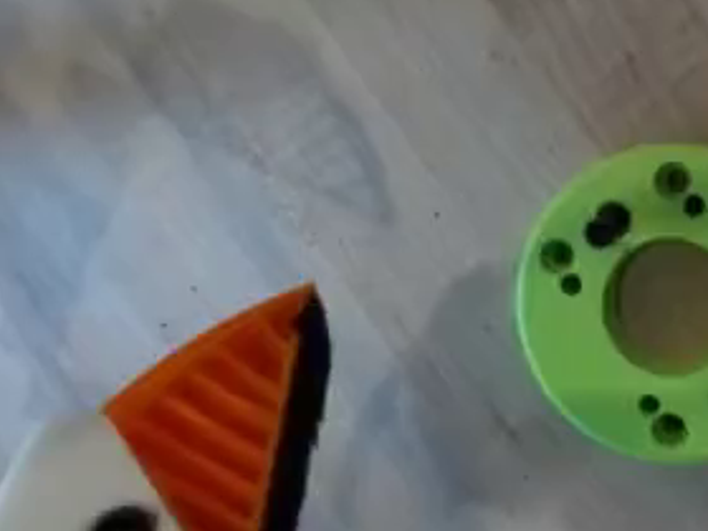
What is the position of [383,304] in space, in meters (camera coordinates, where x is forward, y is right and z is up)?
(0.305, 0.010, -0.013)

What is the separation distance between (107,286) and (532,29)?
0.573 ft

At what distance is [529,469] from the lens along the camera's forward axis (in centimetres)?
28.7

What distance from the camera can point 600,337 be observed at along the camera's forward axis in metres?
0.26

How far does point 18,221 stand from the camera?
36.3 centimetres

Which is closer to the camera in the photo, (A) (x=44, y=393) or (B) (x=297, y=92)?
(B) (x=297, y=92)

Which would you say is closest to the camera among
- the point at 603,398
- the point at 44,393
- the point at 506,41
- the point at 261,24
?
the point at 603,398

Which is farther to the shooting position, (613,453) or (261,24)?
(261,24)

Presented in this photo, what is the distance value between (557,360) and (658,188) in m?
0.06

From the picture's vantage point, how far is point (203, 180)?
1.086ft

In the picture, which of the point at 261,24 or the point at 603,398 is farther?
the point at 261,24

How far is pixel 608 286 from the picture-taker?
0.26 meters

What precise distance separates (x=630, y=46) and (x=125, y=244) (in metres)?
0.19

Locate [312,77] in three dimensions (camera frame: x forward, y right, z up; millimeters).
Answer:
(314, -13, 62)

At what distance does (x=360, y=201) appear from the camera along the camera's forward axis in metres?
0.31

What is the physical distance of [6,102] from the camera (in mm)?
364

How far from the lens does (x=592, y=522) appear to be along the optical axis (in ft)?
0.92

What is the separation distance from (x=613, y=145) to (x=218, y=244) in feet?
0.45

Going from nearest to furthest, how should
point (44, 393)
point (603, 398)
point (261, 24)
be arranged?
point (603, 398) < point (261, 24) < point (44, 393)

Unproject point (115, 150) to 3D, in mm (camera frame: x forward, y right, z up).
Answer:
(346, -82, 40)

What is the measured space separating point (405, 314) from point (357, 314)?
0.055 feet

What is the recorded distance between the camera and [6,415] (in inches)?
14.47

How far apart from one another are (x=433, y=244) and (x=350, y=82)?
0.197 ft
